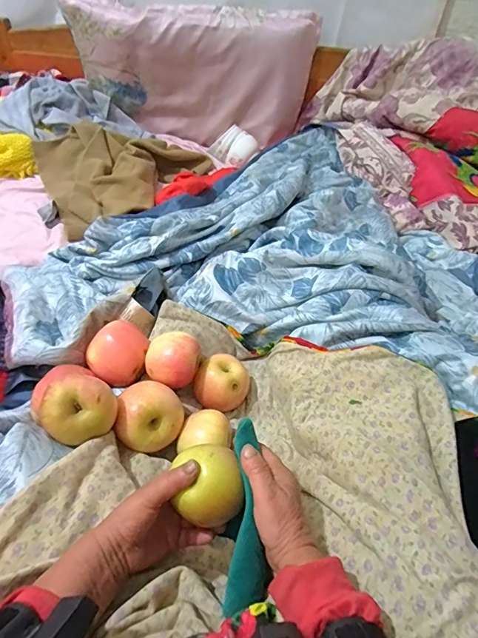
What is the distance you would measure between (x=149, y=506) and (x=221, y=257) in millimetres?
494

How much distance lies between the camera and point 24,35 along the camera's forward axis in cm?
132.4

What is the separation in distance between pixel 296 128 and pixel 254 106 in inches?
6.48

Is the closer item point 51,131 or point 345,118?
point 51,131

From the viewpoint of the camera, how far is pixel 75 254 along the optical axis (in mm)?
858

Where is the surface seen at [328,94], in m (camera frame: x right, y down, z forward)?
(0.287, -0.716, 1.358)

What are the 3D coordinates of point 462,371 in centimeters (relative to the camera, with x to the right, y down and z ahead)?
(32.7, 7.6, 62.4)

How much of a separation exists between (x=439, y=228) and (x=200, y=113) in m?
0.800

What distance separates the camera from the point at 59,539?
411mm

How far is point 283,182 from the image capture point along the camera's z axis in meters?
1.030

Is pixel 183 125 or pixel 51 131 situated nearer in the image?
pixel 51 131

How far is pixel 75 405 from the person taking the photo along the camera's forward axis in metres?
0.513

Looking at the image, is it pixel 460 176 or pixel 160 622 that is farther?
pixel 460 176

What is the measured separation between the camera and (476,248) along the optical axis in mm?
1025

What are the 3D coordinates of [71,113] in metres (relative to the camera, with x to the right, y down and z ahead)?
(-0.482, -0.591, 1.225)

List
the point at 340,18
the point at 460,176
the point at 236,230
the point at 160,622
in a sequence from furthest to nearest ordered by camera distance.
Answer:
1. the point at 340,18
2. the point at 460,176
3. the point at 236,230
4. the point at 160,622

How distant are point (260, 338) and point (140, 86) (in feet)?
3.134

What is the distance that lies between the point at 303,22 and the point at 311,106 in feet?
0.775

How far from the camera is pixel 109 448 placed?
53.1cm

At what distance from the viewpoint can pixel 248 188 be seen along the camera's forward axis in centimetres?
108.6

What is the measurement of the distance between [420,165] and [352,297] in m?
0.596

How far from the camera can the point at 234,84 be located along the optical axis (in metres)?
1.293

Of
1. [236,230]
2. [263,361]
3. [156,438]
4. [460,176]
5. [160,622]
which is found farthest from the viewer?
[460,176]
